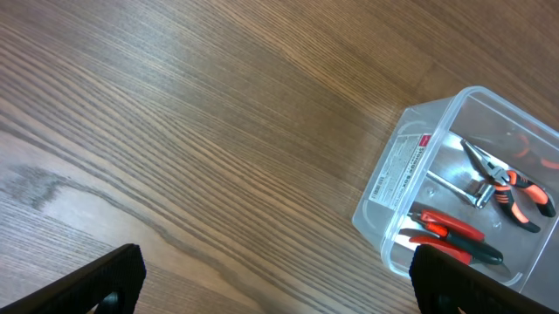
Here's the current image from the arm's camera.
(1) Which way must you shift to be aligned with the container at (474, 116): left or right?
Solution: Right
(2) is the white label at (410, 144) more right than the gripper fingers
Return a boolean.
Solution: True
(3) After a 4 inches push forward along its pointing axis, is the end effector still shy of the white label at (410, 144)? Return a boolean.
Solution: True
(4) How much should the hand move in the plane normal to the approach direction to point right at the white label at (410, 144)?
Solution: Right: 5.2 inches, down: 1.6 inches
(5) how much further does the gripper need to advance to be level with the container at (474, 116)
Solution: 8.3 inches
